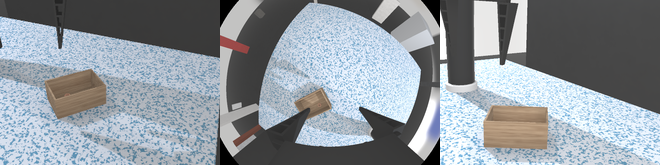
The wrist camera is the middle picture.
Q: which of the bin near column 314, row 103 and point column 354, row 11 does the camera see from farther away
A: point column 354, row 11
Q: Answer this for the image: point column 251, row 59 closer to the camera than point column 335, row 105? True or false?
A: false
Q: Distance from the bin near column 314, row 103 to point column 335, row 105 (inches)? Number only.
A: 3.5
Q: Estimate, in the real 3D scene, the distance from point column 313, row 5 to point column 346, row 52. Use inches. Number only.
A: 14.8
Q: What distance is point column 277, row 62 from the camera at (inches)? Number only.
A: 11.5
